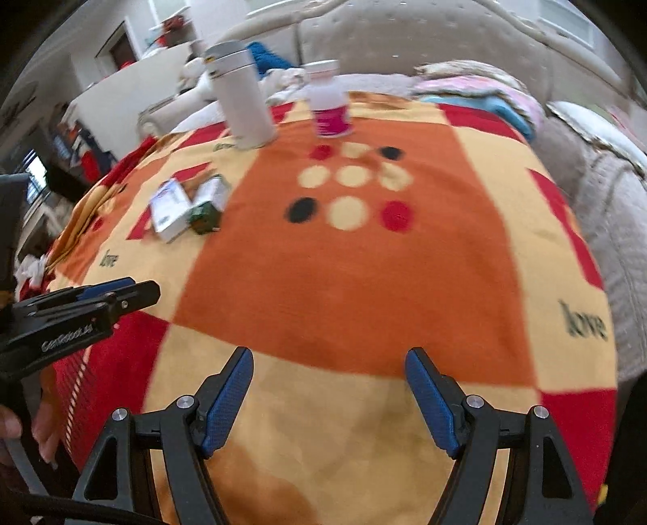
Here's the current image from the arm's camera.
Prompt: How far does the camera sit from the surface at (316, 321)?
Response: 0.146 metres

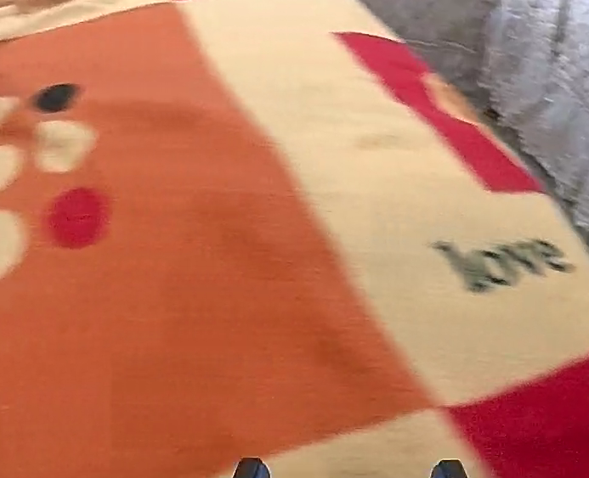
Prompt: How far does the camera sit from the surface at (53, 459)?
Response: 0.135 metres

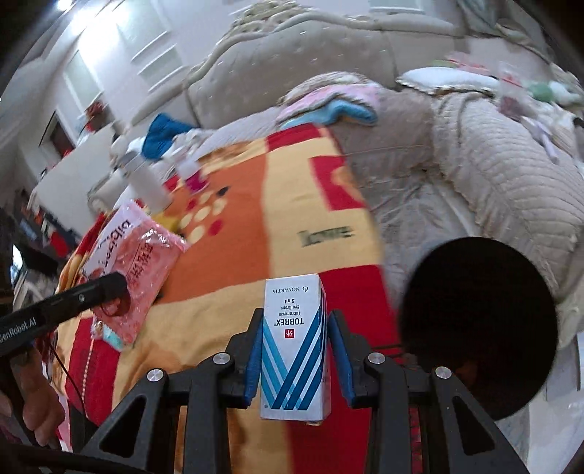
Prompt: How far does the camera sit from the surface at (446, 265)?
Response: 0.207 metres

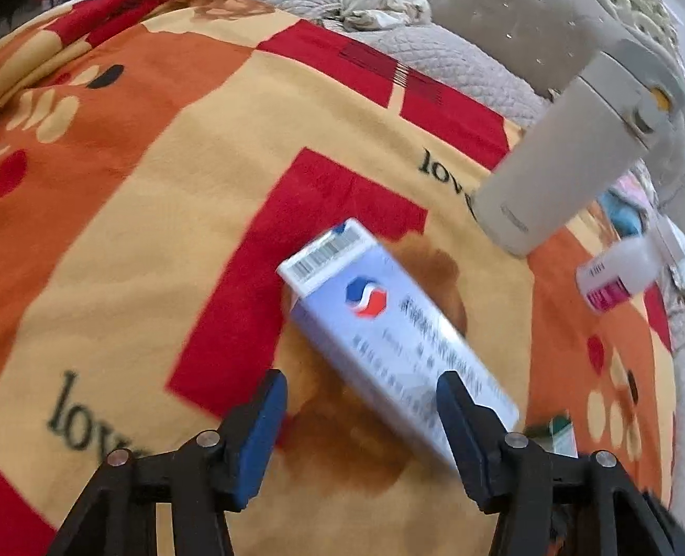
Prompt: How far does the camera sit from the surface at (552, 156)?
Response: 0.148 metres

